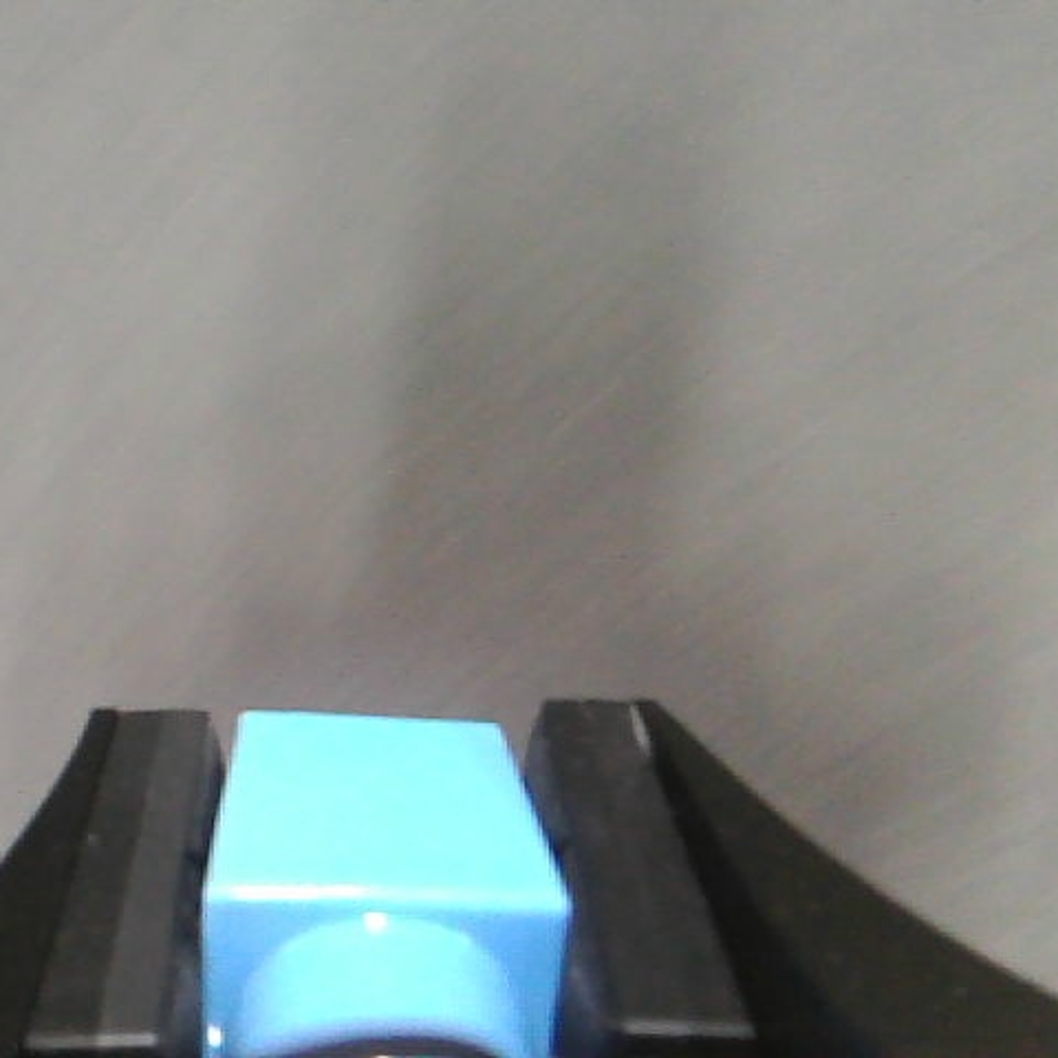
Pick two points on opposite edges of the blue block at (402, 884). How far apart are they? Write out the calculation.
True span ≈ 2.8 cm
Edge pixels: (206, 884), (565, 884)
Apparent span = 565 - 206 = 359 px
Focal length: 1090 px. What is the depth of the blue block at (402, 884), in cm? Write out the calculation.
Depth = focal length · true span / apparent span = 1090 · 2.8 / 359 = 8.5 cm
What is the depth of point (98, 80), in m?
0.214
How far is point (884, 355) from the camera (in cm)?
20.6
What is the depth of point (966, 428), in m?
0.203
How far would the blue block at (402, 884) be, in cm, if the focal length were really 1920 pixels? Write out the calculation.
Depth = focal length · true span / apparent span = 1920 · 2.8 / 359 = 15.0 cm
